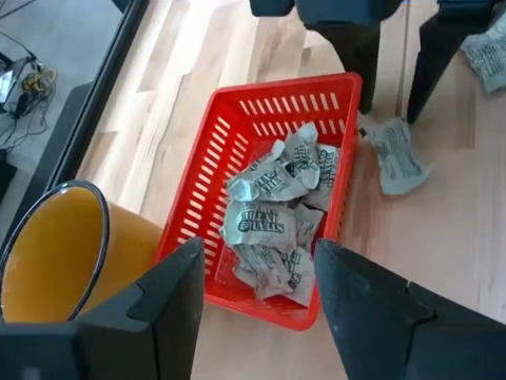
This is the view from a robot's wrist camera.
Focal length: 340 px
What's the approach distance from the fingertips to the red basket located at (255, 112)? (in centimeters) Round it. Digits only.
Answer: 17
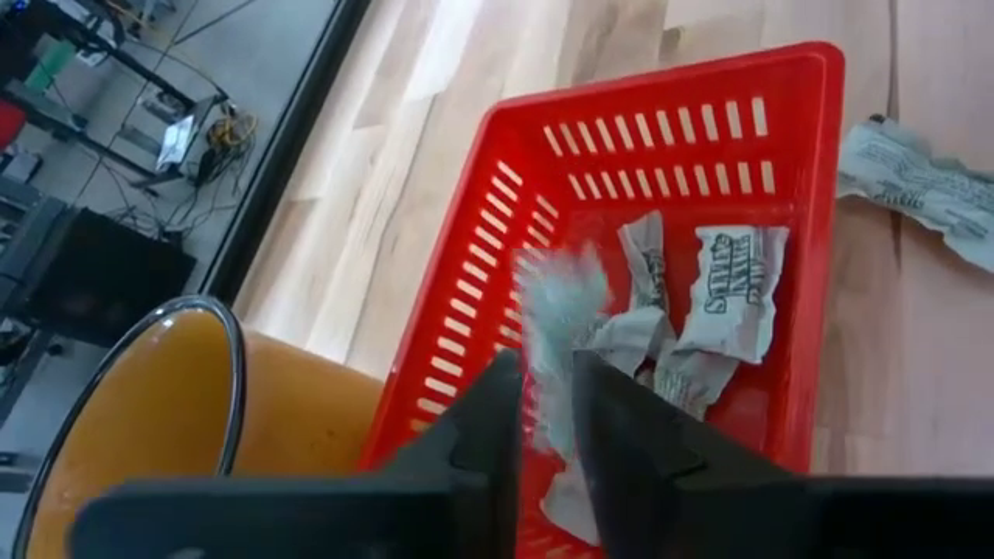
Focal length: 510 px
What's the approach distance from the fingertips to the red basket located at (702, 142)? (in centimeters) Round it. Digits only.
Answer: 7
